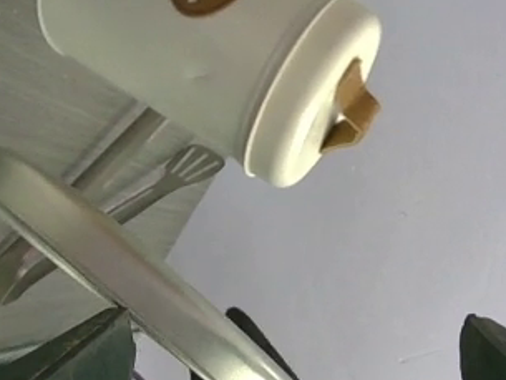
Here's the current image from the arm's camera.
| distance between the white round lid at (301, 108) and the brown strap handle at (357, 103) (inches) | 1.8 |
